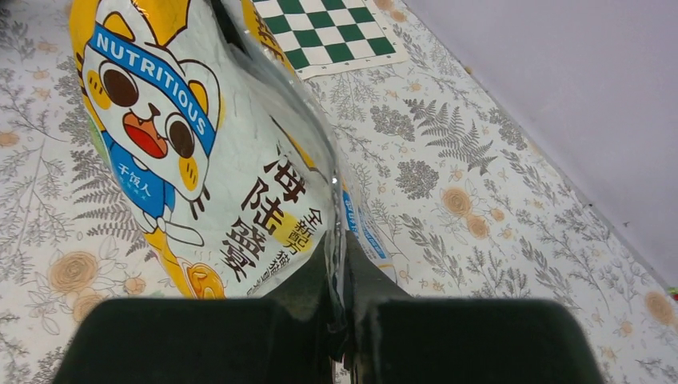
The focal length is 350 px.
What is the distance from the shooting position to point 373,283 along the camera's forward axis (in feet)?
0.29

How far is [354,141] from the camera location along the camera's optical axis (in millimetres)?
459

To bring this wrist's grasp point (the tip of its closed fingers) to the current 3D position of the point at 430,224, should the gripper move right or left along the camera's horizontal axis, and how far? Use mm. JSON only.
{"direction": "right", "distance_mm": 110}

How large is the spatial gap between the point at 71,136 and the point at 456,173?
1.536ft

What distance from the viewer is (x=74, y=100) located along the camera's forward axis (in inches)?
15.90

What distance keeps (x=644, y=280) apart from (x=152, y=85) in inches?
23.49

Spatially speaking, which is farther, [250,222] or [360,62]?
[360,62]

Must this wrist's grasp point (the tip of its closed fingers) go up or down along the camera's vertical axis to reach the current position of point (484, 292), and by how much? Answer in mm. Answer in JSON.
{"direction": "down", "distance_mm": 94}

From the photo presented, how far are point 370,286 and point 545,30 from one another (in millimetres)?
526

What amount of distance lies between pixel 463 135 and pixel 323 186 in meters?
0.40

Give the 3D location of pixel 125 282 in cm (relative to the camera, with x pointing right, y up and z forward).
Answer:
(-20.9, -8.4, 33.0)

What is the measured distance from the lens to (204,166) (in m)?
0.19

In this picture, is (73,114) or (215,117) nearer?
(215,117)

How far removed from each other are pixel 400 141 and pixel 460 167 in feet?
0.30

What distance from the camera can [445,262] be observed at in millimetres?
409

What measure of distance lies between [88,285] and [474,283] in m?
0.40

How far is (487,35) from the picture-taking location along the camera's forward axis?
0.54 metres

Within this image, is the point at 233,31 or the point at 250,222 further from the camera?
the point at 250,222

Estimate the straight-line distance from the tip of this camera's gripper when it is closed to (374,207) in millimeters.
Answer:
275

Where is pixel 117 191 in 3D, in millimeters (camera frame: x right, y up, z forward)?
(-241, 5, 367)

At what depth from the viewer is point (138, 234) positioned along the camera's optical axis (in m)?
0.35

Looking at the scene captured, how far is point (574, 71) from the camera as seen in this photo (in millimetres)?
457

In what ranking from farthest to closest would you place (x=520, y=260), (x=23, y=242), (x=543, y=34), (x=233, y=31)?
1. (x=543, y=34)
2. (x=520, y=260)
3. (x=23, y=242)
4. (x=233, y=31)

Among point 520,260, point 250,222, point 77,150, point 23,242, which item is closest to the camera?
point 250,222

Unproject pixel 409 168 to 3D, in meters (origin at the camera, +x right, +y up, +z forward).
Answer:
(0.089, 0.036, 0.458)

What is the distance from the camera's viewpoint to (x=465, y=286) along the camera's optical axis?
0.40 meters

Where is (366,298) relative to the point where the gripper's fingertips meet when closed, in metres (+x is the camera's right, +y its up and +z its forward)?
(0.006, -0.004, -0.072)
